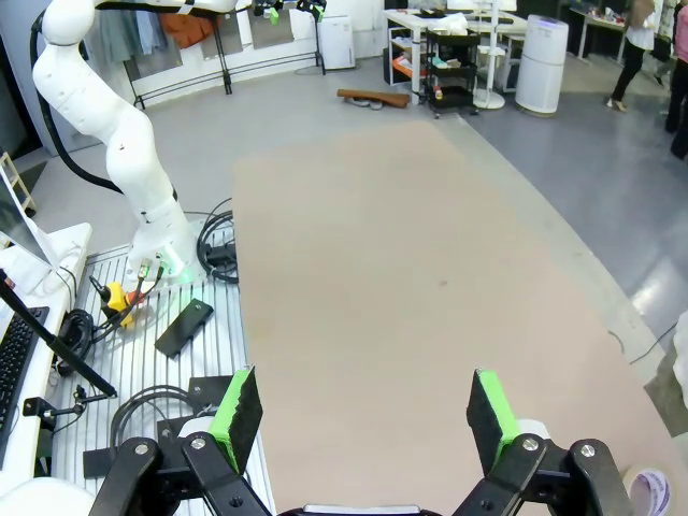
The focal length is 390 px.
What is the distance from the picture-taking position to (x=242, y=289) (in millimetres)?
696

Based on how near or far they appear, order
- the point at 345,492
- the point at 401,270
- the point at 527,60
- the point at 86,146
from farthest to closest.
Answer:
the point at 86,146 > the point at 527,60 > the point at 401,270 > the point at 345,492

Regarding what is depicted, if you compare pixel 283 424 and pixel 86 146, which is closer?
pixel 283 424

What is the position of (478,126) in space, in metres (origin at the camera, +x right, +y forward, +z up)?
(1.073, 2.860, 1.123)

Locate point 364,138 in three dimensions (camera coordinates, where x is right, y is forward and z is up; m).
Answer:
(0.055, 1.036, 0.354)

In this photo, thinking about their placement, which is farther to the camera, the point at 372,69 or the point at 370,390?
the point at 372,69

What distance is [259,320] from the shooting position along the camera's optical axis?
0.648 m

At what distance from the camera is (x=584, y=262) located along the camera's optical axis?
183.5 centimetres

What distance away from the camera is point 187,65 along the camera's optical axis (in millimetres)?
3520

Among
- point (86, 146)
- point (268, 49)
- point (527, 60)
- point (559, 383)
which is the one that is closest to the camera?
point (559, 383)

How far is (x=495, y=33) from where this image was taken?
263.6 centimetres

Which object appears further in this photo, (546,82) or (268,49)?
(268,49)

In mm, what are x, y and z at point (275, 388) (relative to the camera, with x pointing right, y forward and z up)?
(-104, 562, -184)

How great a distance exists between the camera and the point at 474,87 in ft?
9.866

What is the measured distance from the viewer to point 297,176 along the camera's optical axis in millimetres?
929

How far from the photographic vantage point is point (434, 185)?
0.870m

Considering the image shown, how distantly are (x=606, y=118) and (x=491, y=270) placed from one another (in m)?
3.555

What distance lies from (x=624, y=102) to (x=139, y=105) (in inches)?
211.90

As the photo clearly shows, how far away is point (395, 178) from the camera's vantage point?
0.893 m

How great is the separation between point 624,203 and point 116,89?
4.656m

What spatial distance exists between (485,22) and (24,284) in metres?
3.622

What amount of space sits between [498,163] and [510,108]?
1.057 meters

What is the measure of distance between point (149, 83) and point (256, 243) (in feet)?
12.579
